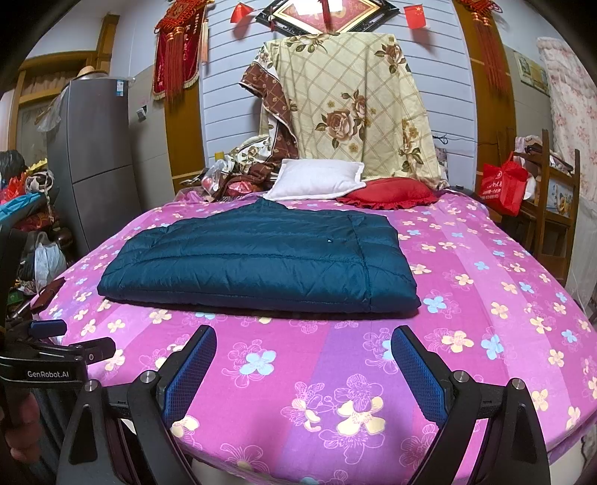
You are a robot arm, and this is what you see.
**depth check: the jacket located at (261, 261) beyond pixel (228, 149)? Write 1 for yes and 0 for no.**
0

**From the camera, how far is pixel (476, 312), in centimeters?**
26.1

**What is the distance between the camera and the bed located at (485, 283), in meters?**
0.316

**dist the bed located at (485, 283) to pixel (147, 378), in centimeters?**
46.3

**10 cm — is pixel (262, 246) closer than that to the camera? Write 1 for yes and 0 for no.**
0

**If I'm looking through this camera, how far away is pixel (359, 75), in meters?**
0.847

